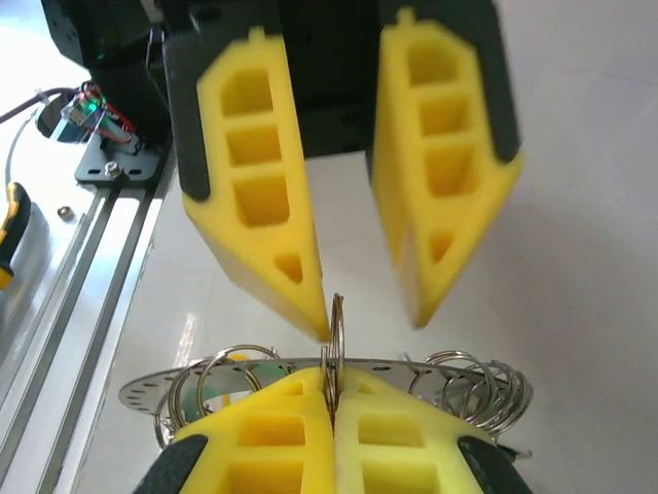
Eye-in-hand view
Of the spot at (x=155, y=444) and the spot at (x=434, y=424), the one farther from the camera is the spot at (x=155, y=444).
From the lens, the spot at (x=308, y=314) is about eight centimetres away.
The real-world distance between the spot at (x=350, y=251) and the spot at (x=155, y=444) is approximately seventeen centimetres.
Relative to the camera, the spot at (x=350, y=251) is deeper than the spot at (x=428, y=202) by twenty-two centimetres.
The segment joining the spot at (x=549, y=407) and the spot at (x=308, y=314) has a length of twenty-three centimetres.
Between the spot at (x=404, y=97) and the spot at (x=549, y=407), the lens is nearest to the spot at (x=404, y=97).
